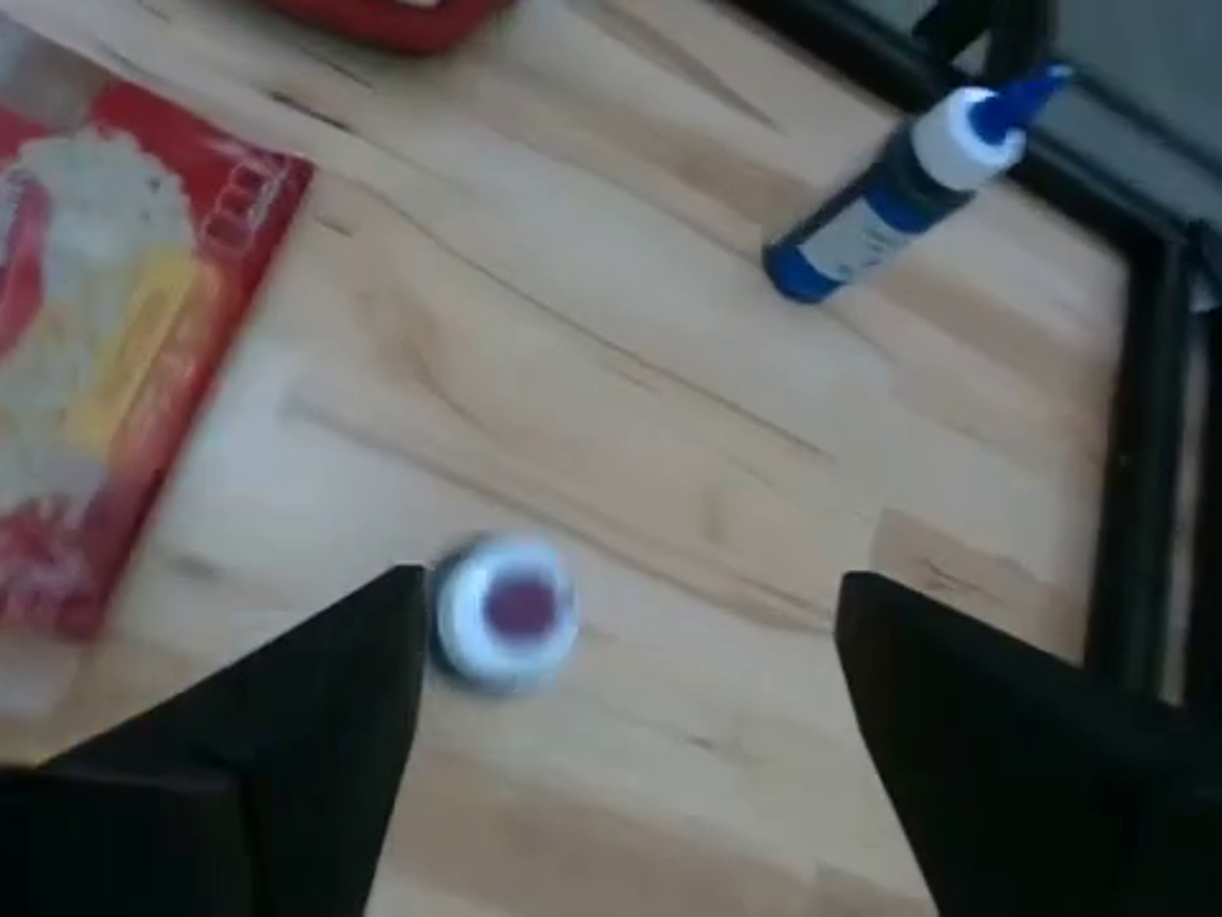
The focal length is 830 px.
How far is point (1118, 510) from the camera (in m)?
0.356
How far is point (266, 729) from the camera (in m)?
0.064
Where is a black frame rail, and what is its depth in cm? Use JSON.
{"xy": [1187, 258], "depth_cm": 39.7}
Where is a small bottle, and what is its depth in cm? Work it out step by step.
Location: (961, 143)
Edges: (777, 284), (1066, 67)
Apparent size = sqrt((1066 - 777)**2 + (284 - 67)**2) = 361 px
Actual size ~ 11.8 cm
Distance from the camera = focal length * actual size / apparent size = 830 * 11.8 / 361 = 27.1 cm
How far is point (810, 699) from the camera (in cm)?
29.4
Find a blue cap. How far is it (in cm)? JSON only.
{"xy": [1006, 110], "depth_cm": 24.0}
